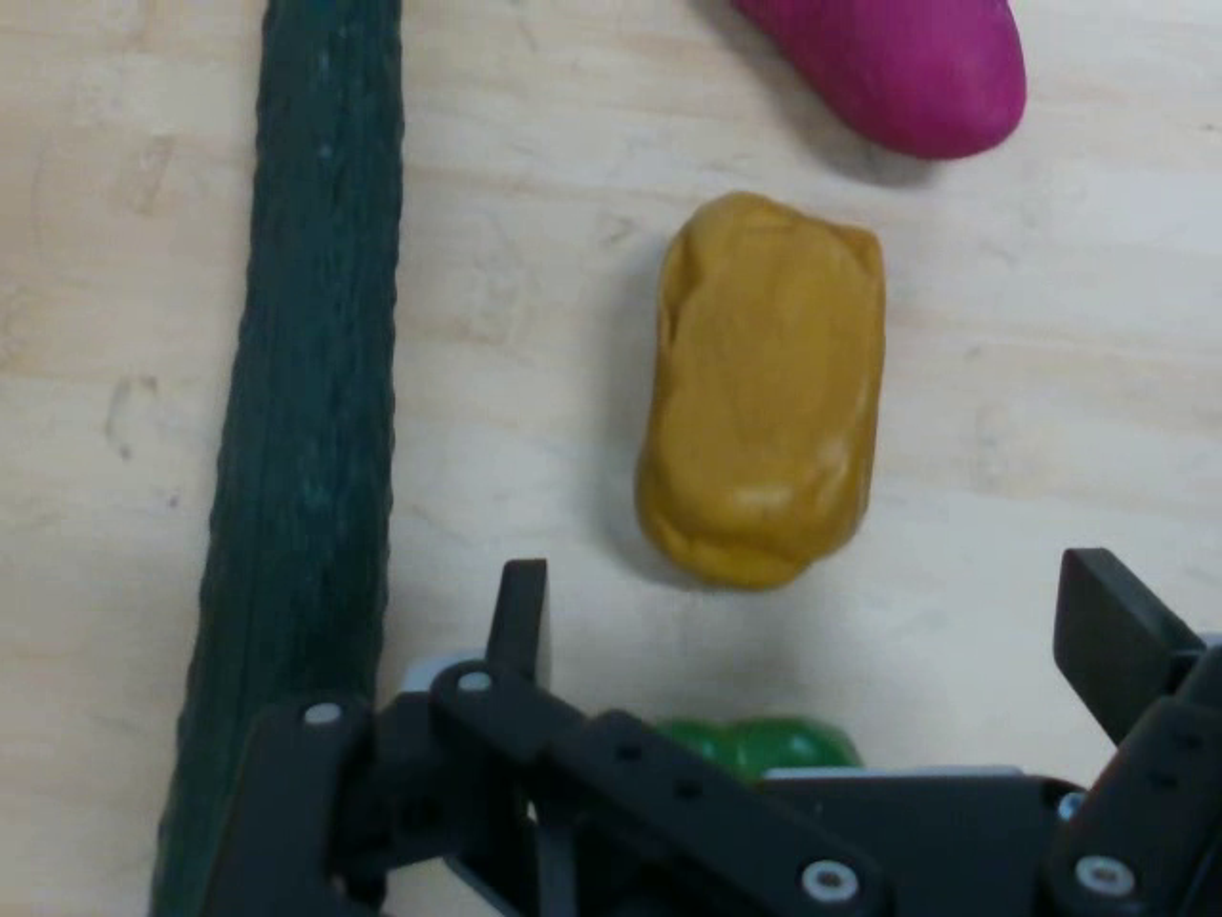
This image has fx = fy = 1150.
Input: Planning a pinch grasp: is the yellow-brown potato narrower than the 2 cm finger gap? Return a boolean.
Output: False
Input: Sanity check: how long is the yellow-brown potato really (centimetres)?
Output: Around 8.6 cm long.
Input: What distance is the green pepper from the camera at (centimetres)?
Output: The depth is 22.2 cm.
